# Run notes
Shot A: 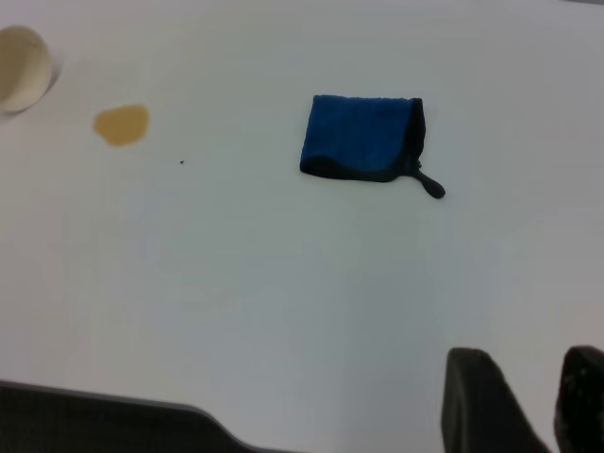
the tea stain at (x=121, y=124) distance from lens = 62.4cm.
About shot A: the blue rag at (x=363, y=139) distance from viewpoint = 60.6cm.
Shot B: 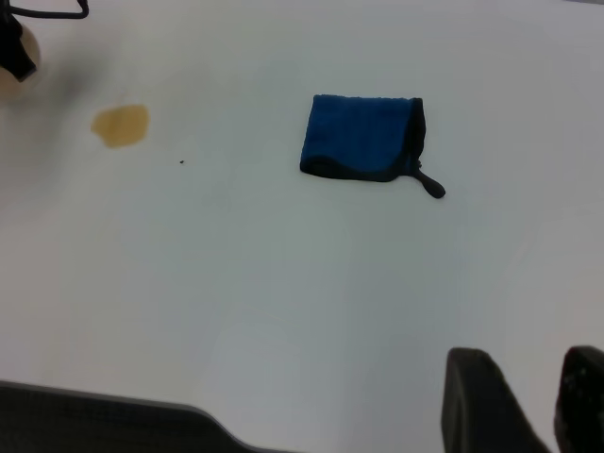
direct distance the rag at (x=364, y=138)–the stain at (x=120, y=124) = 26.4cm.
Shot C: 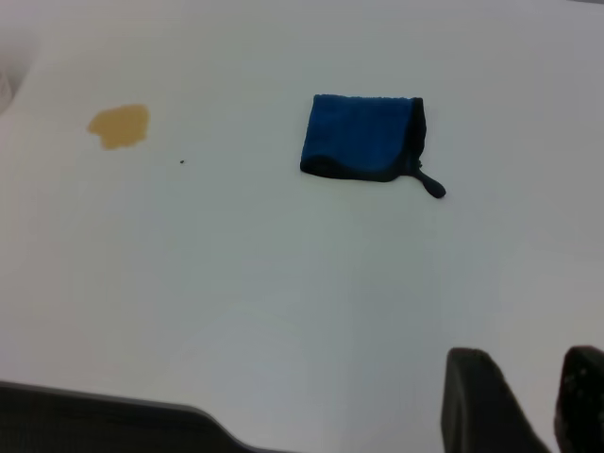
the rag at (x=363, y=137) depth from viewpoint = 60.6cm.
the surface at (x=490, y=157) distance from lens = 60.3cm.
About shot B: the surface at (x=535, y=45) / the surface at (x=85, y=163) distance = 53.4cm.
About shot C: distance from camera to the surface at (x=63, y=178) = 58.6cm.
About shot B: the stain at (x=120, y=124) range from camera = 62.4cm.
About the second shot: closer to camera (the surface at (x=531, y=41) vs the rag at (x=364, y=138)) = The rag at (x=364, y=138).
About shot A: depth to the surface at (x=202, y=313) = 50.8cm.
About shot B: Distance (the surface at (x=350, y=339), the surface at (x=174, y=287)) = 16.5cm.
